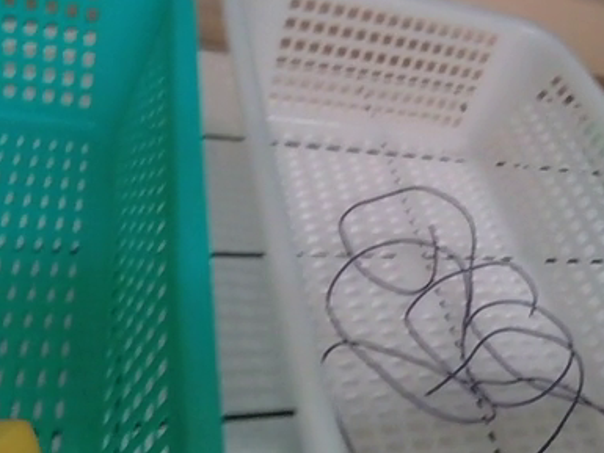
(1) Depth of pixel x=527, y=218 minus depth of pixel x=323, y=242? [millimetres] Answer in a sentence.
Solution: Depth difference is 59 millimetres.
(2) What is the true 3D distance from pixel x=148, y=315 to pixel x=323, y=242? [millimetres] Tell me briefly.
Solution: Approximately 163 millimetres.
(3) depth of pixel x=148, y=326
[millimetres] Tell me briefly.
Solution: Somewhere near 247 millimetres.
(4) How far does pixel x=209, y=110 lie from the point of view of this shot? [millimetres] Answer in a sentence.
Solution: Pixel x=209, y=110 sits about 445 millimetres away.
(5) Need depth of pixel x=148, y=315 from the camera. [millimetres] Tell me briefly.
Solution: 252 millimetres from the camera.
